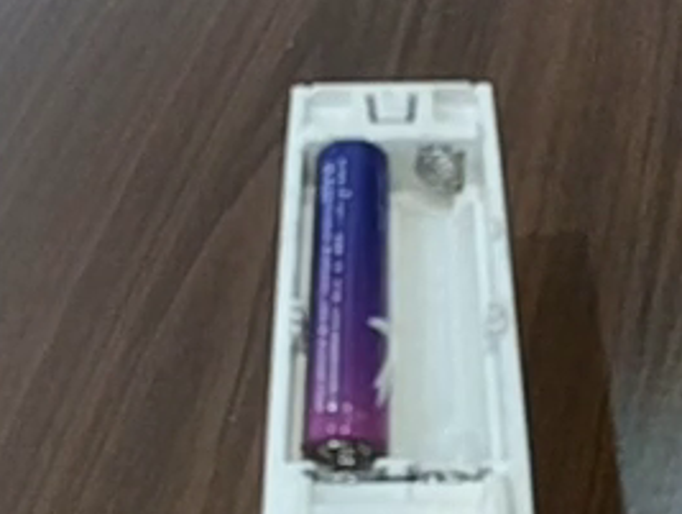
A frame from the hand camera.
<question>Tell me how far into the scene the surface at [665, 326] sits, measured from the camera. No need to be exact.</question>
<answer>13 cm</answer>
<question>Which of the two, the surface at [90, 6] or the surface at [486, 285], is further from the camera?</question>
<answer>the surface at [90, 6]</answer>
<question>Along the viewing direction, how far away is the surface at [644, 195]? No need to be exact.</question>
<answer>14 cm</answer>
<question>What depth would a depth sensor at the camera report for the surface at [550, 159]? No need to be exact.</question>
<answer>15 cm</answer>
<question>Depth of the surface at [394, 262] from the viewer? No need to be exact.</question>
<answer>11 cm</answer>
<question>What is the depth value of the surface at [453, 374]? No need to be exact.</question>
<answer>10 cm</answer>
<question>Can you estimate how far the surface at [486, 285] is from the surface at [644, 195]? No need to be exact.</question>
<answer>5 cm</answer>
